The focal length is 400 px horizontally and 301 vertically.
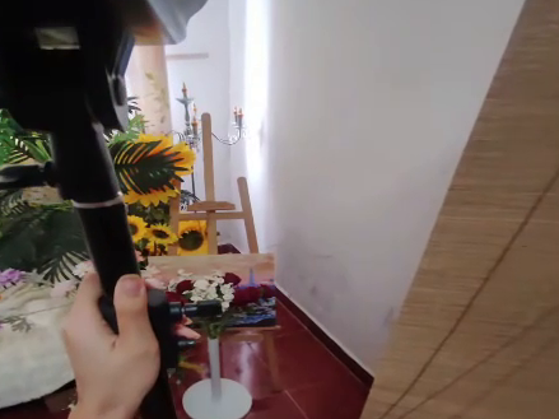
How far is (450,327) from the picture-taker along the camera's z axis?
722 millimetres

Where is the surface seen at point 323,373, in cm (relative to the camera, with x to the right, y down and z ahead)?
(20.5, 94.0, 167.0)

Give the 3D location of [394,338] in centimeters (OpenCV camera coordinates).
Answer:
(21.4, 31.3, 74.6)

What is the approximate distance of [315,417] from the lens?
1532 mm

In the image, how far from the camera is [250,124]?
7.497ft

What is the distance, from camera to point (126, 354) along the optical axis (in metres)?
0.201

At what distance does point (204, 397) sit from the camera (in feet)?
4.662

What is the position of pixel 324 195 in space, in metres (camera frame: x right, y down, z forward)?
(0.176, -0.064, 1.813)

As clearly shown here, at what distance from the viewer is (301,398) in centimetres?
152.7

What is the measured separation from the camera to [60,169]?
0.177 m

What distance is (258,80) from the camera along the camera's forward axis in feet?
6.877

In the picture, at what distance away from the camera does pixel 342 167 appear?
1807 millimetres
